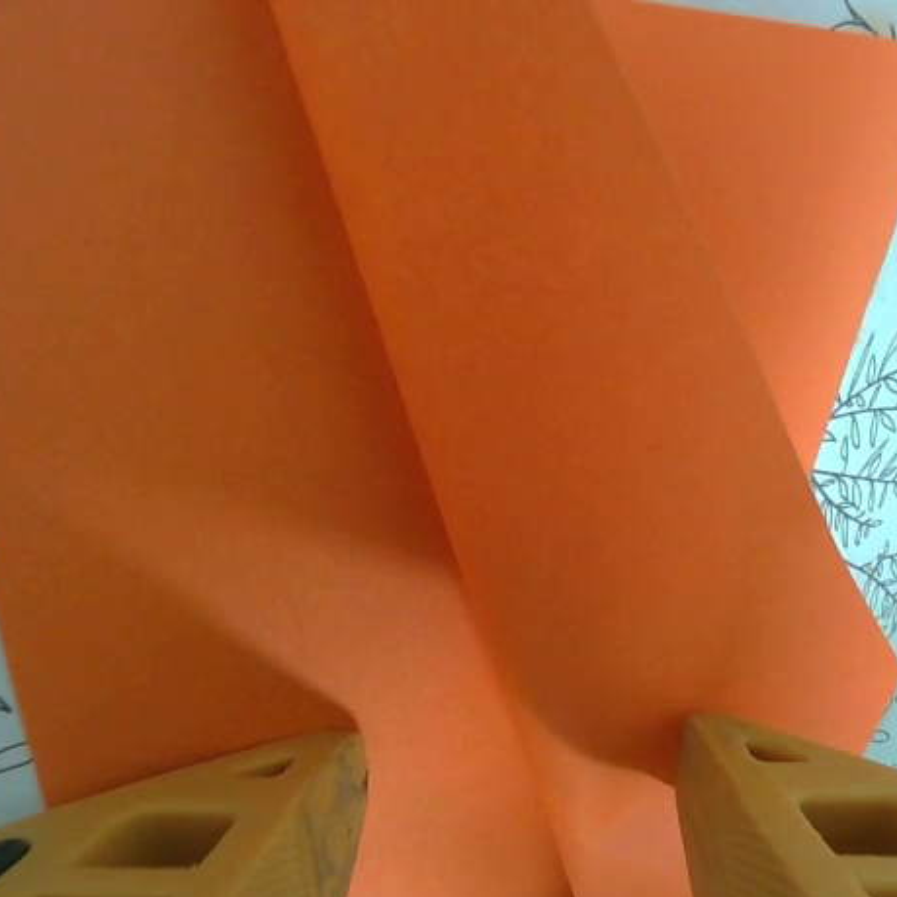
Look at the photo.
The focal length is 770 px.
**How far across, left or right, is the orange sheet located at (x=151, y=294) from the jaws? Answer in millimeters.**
29 mm left

